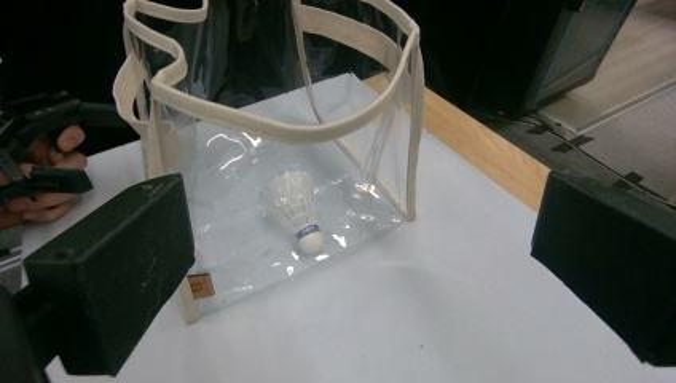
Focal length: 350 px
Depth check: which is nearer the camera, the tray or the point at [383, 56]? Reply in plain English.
This photo doesn't show any tray.
Locate a shuttlecock with one point.
[298, 209]
From the camera, how far is the point at [168, 101]? Give it in inches. Reply in plain English.
7.1 in, roughly.
